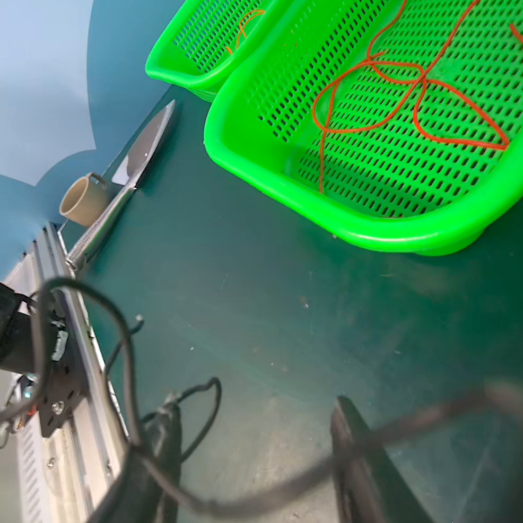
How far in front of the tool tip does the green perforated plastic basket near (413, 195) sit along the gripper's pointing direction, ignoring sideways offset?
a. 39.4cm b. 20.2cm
b
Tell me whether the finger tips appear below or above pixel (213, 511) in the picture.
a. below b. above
b
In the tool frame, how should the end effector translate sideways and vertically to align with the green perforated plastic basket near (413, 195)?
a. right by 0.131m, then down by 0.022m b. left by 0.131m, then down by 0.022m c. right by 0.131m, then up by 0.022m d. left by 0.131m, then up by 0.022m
a
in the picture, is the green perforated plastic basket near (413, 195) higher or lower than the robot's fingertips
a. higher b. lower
a
